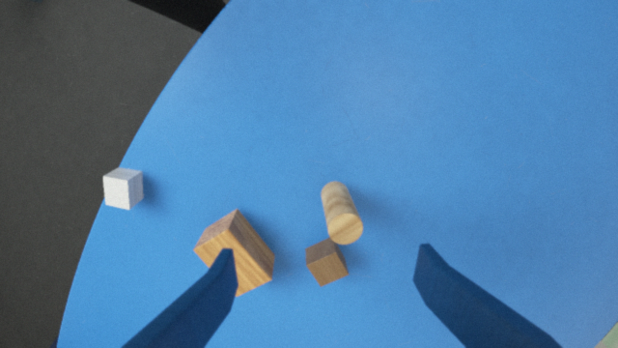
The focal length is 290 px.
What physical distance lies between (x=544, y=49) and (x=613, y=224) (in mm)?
339

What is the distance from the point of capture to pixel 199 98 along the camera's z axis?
209 mm

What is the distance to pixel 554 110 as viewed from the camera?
8.65 inches

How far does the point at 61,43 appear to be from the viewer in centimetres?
83.3

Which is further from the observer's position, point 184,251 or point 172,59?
point 172,59

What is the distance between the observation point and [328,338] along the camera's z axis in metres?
0.292

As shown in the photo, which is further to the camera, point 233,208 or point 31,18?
point 31,18

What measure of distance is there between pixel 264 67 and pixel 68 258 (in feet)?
5.517

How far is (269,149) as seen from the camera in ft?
0.734

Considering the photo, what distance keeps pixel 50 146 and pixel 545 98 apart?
162.1cm

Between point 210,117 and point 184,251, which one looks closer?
point 210,117

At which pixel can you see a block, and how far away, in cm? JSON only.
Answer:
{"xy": [325, 262], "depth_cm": 22.6}

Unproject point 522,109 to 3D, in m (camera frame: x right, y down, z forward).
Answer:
(0.204, -0.061, 0.219)

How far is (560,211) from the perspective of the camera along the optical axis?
0.844 ft

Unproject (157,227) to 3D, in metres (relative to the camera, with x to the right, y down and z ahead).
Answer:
(-0.141, 0.050, 0.242)

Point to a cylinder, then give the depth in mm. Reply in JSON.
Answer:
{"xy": [341, 214], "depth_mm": 176}

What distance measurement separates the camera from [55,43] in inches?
32.61

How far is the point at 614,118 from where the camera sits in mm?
223

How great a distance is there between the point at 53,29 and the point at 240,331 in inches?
55.94
